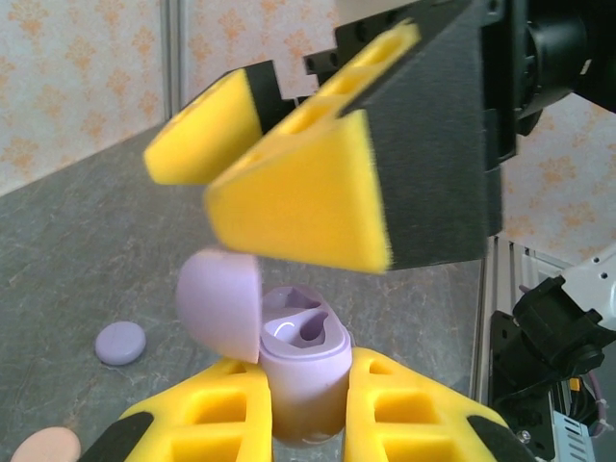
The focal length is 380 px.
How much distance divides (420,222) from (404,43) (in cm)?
3.9

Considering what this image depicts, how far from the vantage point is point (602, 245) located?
2.166 feet

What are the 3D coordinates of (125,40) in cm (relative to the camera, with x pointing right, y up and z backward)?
(-32.5, 34.9, -68.5)

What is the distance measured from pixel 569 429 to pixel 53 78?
2.841 ft

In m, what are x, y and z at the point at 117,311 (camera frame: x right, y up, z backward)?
(-0.221, -0.095, -0.448)

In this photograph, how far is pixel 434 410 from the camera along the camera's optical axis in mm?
63

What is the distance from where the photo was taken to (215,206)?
8.0 cm

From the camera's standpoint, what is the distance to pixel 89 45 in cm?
62.4

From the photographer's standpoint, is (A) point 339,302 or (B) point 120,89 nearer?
(A) point 339,302

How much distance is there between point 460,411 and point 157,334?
429 millimetres

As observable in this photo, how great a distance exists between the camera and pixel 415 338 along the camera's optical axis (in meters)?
0.503

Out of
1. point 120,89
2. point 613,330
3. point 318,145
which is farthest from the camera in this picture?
point 120,89

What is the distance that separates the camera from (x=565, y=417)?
0.456 meters

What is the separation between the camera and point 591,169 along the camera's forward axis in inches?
23.81

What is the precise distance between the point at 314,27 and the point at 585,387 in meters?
0.681

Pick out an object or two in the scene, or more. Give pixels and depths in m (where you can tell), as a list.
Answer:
- closed lilac round case [119, 342]: 0.397 m
- peach round case [43, 448]
- lilac charging case [308, 339]

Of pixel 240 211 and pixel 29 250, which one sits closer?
pixel 240 211

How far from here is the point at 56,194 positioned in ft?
1.914
